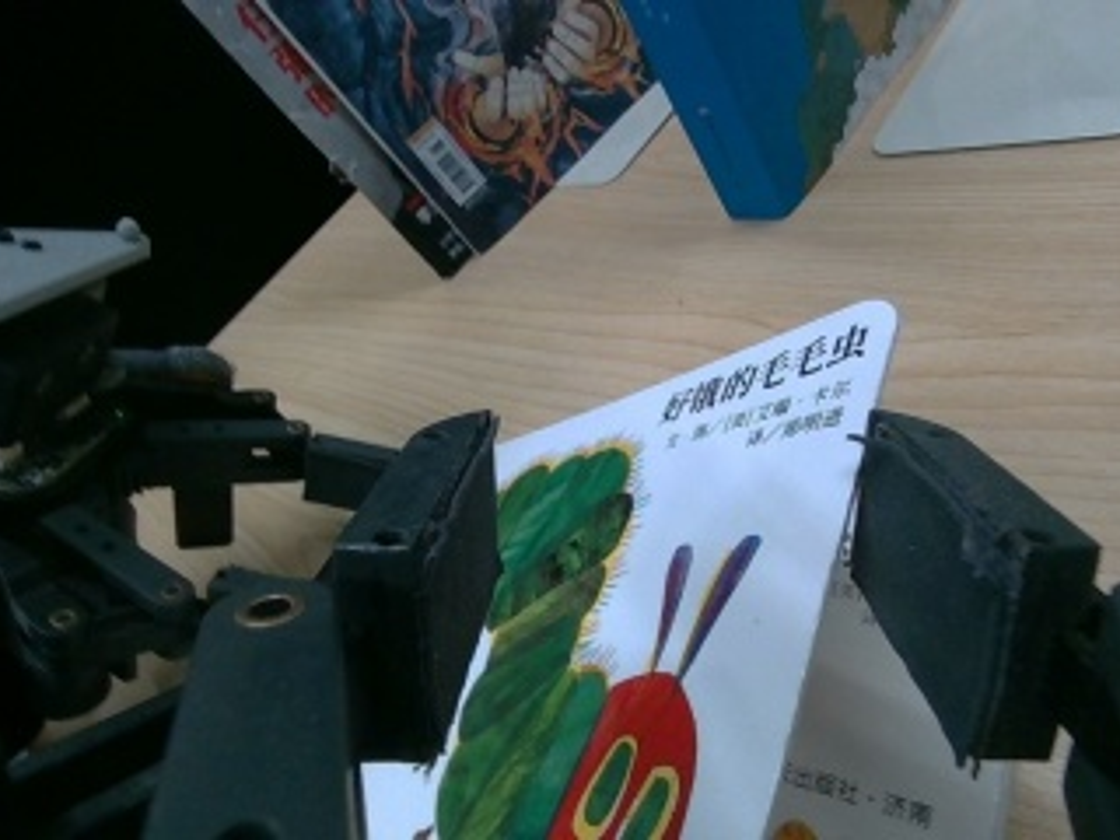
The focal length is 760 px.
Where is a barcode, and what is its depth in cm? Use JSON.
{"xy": [432, 145], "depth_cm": 37.3}
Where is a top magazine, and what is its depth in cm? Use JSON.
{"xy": [488, 85], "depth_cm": 37.8}
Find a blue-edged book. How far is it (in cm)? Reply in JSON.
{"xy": [778, 68], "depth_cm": 25.5}
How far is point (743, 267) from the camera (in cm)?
27.2
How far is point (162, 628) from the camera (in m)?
0.19
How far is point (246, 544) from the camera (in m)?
0.33
